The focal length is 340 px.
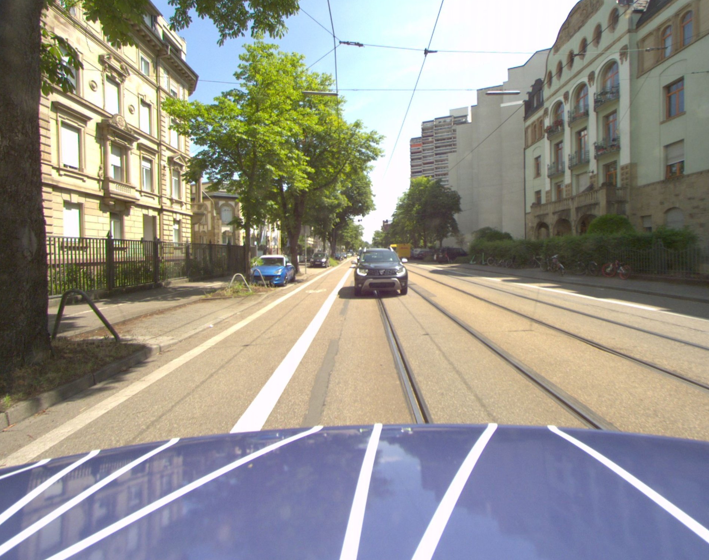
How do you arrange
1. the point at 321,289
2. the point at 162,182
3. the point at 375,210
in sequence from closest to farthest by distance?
the point at 321,289 < the point at 162,182 < the point at 375,210

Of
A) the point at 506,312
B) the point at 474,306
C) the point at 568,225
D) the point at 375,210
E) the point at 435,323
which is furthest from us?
the point at 375,210

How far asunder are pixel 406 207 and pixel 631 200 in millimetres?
45515

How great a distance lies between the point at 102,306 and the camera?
10808mm

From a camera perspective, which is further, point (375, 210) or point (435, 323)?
point (375, 210)

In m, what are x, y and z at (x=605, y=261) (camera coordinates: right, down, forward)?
(12.12, -0.91, 15.39)

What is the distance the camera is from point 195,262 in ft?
58.8

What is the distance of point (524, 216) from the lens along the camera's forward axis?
4001 centimetres

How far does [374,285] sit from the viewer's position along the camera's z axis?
35.3ft

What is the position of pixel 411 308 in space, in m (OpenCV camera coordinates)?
(1.67, 0.78, 9.64)

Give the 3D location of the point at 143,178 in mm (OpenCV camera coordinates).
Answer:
(-13996, -6848, 23282)

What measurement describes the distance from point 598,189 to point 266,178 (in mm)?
22978

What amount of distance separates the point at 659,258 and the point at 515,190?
1148 inches

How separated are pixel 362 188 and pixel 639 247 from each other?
113 feet

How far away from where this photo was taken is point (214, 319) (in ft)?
30.1

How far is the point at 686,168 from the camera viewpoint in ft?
54.5

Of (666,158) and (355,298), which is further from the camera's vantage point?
(666,158)

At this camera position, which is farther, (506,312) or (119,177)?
(119,177)

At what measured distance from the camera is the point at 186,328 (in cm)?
815

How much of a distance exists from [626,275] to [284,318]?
1436 cm

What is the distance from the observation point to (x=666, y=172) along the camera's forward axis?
17954mm

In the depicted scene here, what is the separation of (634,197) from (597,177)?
363cm

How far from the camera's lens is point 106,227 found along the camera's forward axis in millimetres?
19986
